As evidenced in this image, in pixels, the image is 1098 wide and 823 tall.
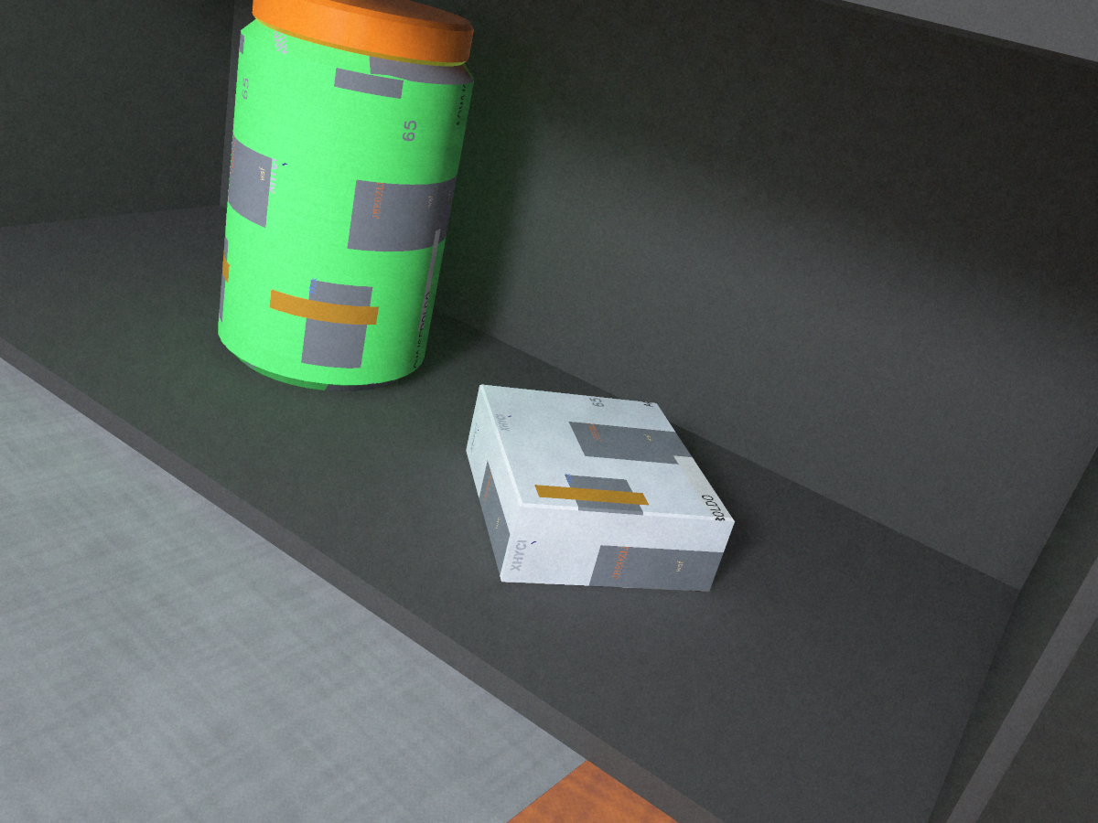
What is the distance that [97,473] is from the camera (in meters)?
0.320

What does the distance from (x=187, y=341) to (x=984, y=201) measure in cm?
31.5

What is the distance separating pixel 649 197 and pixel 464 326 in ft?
0.398

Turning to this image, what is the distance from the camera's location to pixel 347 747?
241mm

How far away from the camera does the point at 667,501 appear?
0.309m

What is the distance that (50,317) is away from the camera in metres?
0.393

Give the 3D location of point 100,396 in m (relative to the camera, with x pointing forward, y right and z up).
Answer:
(0.347, -0.162, 0.005)

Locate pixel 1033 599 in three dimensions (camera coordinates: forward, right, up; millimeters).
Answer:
(276, 139, -54)

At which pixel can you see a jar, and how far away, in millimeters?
(341,187), 346 millimeters

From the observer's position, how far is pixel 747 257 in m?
0.396

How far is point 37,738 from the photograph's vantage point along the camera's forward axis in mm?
223

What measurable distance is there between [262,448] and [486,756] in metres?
0.146

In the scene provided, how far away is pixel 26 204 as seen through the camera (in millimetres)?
471

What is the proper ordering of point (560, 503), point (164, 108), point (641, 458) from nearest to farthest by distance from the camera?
point (560, 503)
point (641, 458)
point (164, 108)

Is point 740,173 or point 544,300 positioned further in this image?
point 544,300

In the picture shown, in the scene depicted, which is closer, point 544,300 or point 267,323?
point 267,323

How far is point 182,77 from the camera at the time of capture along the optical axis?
1.683ft

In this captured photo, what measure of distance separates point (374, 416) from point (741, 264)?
162mm
